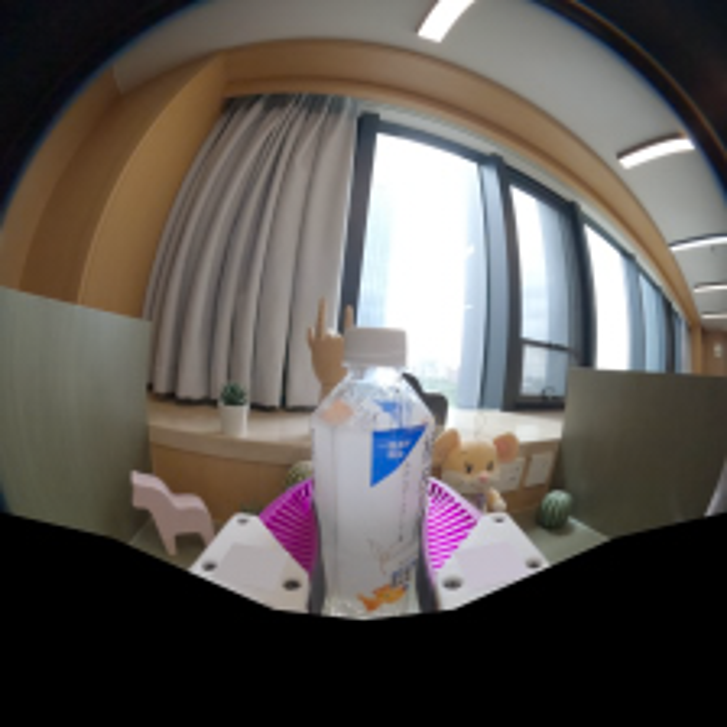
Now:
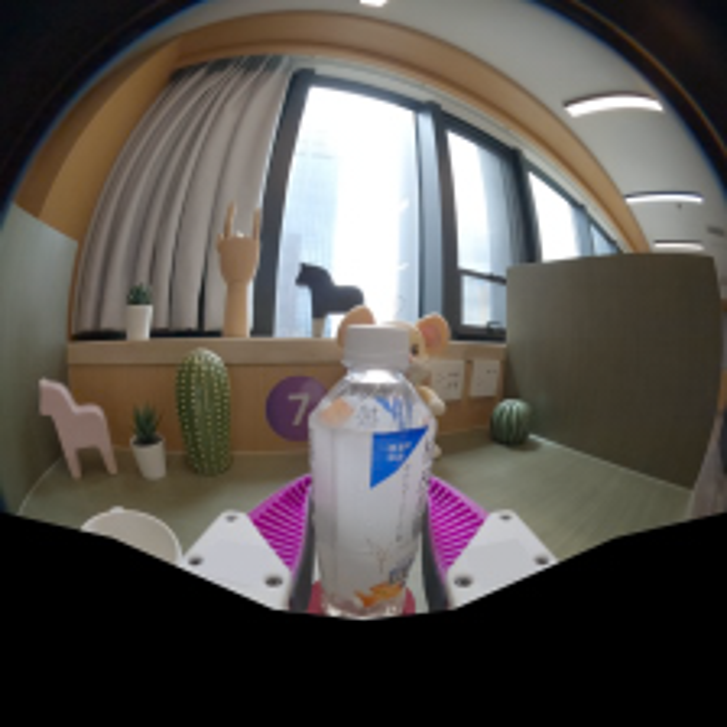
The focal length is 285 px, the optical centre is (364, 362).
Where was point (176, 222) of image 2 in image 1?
[256, 294]
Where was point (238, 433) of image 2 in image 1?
hidden
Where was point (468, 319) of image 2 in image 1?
[527, 388]
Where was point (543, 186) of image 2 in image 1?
[597, 238]
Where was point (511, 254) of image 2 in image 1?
[569, 314]
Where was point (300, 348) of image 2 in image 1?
hidden
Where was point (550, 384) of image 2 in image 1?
[591, 478]
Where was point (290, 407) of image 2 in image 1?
hidden
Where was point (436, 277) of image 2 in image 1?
[500, 347]
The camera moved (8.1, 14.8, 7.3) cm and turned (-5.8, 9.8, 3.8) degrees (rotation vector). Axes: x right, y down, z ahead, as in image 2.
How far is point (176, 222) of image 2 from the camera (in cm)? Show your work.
In image 1: (256, 294)
Lens distortion: too large to triangulate
Depth by eye ≈ 56.8 cm
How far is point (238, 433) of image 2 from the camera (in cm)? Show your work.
In image 1: hidden, so can't triangulate
Depth by eye ≈ 44.4 cm
